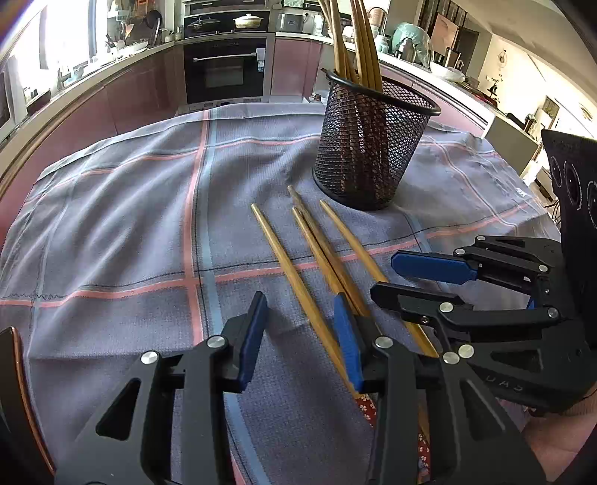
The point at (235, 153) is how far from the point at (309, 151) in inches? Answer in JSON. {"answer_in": 2.8}
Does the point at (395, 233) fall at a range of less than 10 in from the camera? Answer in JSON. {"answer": true}
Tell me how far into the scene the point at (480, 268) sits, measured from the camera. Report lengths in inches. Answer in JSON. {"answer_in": 4.3}
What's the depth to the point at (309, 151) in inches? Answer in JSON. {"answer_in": 8.4}
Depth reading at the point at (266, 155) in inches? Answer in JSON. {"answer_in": 8.1}
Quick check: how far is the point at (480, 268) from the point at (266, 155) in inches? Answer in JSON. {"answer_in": 7.8}
